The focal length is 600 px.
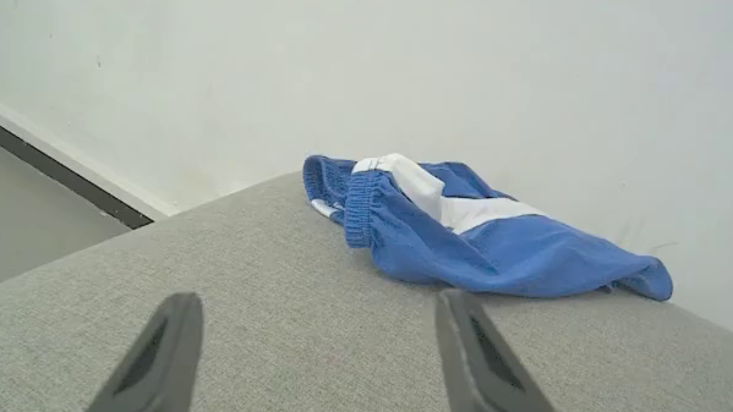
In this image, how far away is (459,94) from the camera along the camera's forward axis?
0.708 metres

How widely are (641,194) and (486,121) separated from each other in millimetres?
183

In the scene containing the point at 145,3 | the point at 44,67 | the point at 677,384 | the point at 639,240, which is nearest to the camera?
the point at 677,384

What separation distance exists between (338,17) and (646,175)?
403mm

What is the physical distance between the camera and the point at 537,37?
64.6 cm

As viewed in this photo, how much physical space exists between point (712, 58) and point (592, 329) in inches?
12.81

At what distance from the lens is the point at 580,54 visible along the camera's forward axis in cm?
63.0

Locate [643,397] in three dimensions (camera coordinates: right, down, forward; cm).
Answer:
(15.5, 10.9, 34.3)

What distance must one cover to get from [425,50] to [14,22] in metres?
0.862

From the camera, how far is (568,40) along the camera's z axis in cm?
63.2

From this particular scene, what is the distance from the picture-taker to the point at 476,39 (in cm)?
68.0

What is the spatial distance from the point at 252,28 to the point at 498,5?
348mm

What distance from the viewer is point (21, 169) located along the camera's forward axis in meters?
1.185

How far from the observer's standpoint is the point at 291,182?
52.4 centimetres

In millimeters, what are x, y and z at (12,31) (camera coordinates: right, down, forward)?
(-682, -337, 1127)

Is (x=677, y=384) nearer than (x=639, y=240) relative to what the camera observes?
Yes

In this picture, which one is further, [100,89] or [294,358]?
[100,89]

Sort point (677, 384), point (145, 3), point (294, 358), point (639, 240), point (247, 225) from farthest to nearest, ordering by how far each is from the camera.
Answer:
point (145, 3) → point (639, 240) → point (247, 225) → point (677, 384) → point (294, 358)

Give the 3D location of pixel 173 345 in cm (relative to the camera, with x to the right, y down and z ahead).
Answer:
(-2.9, 2.1, 8.8)

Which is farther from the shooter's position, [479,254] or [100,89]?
[100,89]

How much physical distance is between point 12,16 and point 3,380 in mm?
1082

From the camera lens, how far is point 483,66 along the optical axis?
2.244ft

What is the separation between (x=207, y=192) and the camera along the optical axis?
0.967 m
